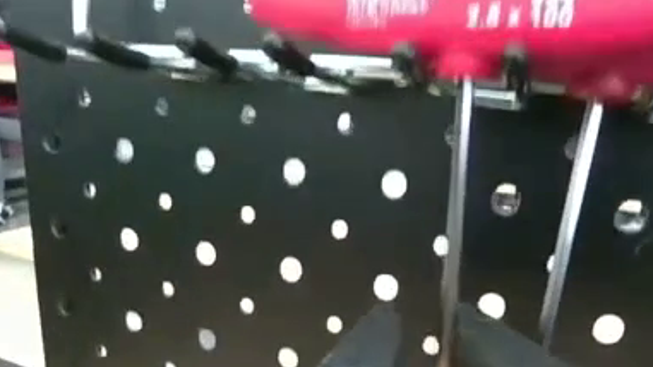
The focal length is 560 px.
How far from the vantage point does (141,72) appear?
149mm

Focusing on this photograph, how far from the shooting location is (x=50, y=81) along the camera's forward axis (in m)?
0.160

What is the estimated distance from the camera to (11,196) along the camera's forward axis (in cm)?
374.4

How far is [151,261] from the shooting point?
158 mm

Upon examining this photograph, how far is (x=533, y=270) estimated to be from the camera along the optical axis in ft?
0.384

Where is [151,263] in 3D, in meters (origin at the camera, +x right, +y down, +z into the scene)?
(-0.049, 0.023, 0.158)

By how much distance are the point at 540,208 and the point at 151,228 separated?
0.337 ft

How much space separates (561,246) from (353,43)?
0.061 m

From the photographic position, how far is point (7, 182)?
373.5cm

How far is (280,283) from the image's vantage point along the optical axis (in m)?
0.143

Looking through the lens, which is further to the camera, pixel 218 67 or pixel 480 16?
pixel 218 67

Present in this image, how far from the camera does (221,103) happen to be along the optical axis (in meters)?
0.141

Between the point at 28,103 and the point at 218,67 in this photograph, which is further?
the point at 28,103

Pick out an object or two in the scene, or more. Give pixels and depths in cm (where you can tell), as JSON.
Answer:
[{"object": "top hooks", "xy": [163, 45]}, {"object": "board", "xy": [215, 263], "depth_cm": 15.0}]

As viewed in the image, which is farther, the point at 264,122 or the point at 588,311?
the point at 264,122

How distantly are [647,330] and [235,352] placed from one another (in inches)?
4.08

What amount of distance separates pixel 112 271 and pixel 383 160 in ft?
0.294

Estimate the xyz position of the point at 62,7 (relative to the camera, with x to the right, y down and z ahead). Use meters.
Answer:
(-0.068, -0.045, 0.152)
